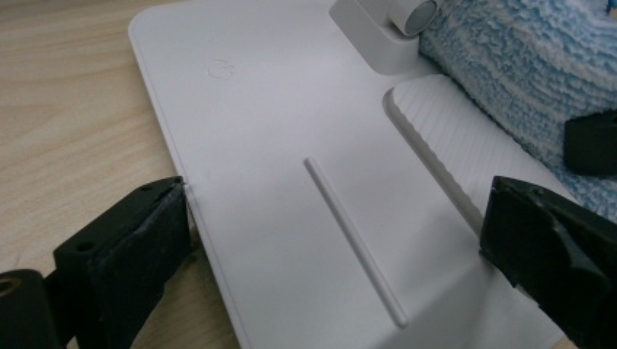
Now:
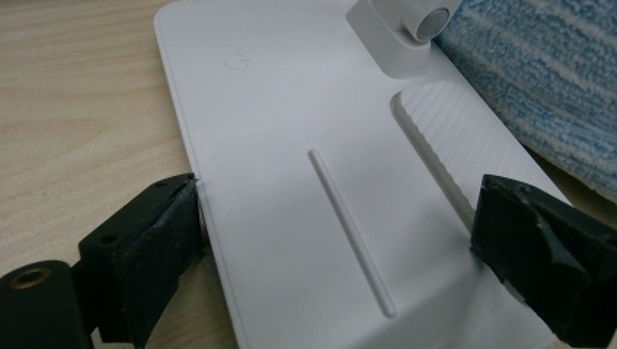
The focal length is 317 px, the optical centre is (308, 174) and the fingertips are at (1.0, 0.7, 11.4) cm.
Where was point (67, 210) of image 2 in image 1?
[19, 194]
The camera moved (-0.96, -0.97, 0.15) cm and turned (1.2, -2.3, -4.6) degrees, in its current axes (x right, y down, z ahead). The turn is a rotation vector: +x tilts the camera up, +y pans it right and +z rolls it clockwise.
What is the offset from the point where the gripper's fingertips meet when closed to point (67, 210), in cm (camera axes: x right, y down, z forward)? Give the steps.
Match in image 1: (19, 194)
Lens distortion: small
With the camera's turn undone = (19, 194) rotated by (-1.2, 2.3, 4.6) degrees = (40, 178)
Parallax in y = 178 - 210 = -32 px
Pixels from centre = 178 - 174 = 4 px
Depth = (focal length * move down - pixels from centre * move ahead) / parallax = (317 * (-0.97) - 4 * 0.15) / (-32) = (-307.49 - 0.6) / (-32) = -308.09 / (-32) = 9.6 cm
Right of the camera = (x - centre x) * depth / focal length = (67 - 308) * 9.6 / 317 = -7.3 cm
Down from the camera = (y - centre y) * depth / focal length = (210 - 174) * 9.6 / 317 = 1.1 cm
From the fingertips = (right, down, depth) - fingertips = (-7.3, 1.1, 9.6) - (1.0, 0.7, 11.4) = (-8.3, 0.4, -1.8) cm
Between the fingers? no
